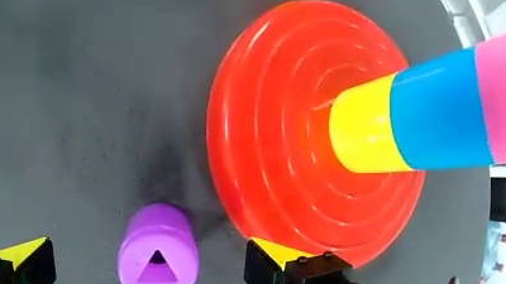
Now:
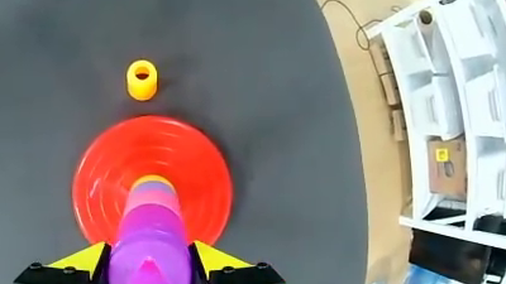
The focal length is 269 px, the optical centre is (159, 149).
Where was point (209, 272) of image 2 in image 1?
on the gripper
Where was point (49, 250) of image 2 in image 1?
out of view
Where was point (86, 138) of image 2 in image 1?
[204, 40]
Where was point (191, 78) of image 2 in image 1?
out of view
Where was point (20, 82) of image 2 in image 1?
out of view
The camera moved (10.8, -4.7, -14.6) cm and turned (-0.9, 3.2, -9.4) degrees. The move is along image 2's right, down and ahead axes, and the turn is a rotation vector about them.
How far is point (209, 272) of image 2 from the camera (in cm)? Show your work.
In image 1: it moves with the camera, so can't triangulate
Depth ~ 8.8 cm
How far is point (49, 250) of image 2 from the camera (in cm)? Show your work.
In image 1: out of view, so can't triangulate
Depth ~ 28.4 cm
